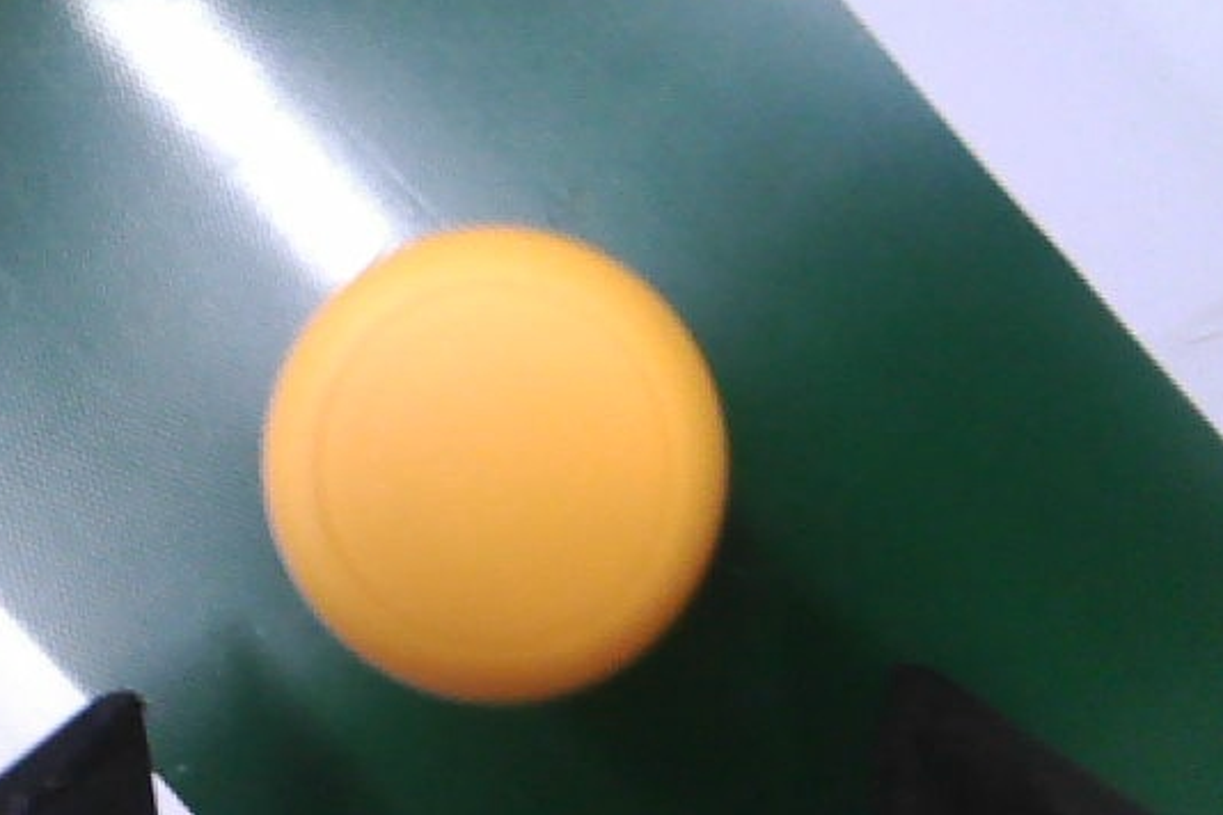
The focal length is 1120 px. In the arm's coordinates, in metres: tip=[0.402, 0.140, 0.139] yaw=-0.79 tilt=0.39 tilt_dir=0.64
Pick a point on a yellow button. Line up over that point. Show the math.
Yellow button: pixel (495, 440)
Spot straight below the gripper: (512, 686)
Gap right in the image: about -0.004 m
Gap up in the image: about 0.033 m
Image right, in the arm's axes = (cos(yaw), sin(yaw)) = (cos(-0.79), sin(-0.79)) = (0.704, -0.710)
Image up, in the arm's axes = (-sin(yaw), cos(yaw)) = (0.710, 0.704)
Move = gap right * image right + gap up * image up = -0.004 * (0.704, -0.710) + 0.033 * (0.710, 0.704) = (0.021, 0.026) m
New position = tip + move = (0.402, 0.140) + (0.021, 0.026) = (0.423, 0.166) m
Distance to move = sqrt(0.021^2 + 0.026^2) = 0.033 m
Lined up before moving (within 0.02 m)? 0.033 >= 0.02, so no
